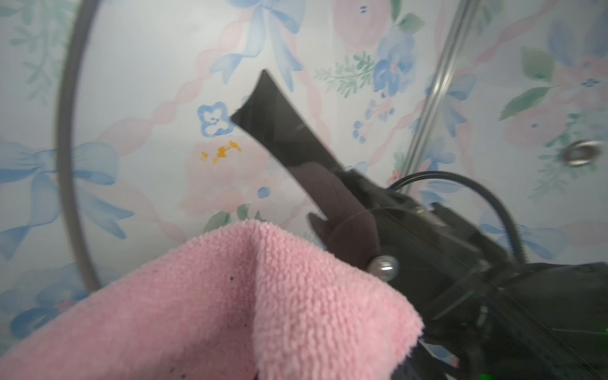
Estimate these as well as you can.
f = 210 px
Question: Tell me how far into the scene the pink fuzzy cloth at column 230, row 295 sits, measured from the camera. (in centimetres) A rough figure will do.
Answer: About 7 centimetres

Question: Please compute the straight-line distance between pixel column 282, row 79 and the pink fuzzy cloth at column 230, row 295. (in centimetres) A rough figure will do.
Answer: About 43 centimetres

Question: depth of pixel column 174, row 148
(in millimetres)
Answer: About 367 millimetres

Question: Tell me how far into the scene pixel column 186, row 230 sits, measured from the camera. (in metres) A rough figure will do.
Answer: About 0.43 metres

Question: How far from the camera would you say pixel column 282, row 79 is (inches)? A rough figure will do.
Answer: About 17 inches

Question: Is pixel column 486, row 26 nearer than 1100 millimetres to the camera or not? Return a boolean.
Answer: True

